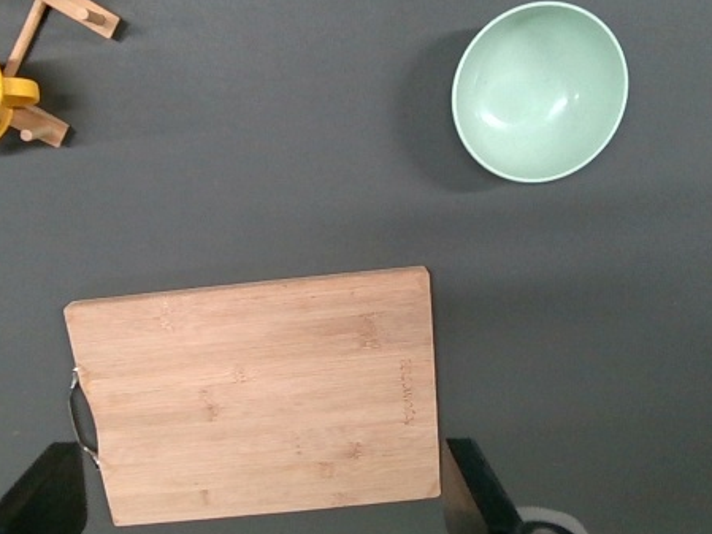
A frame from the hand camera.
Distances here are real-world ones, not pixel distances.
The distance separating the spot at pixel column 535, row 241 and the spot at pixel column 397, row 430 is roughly 22 centimeters.
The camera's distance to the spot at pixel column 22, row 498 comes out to 12 centimeters.
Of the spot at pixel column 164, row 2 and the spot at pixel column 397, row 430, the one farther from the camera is the spot at pixel column 397, row 430.
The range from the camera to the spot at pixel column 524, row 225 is 56 centimeters.
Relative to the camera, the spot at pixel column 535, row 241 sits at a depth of 57 centimeters.
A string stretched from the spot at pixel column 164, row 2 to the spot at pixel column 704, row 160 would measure 48 centimeters.
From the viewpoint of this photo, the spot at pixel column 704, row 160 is 56 centimeters away.
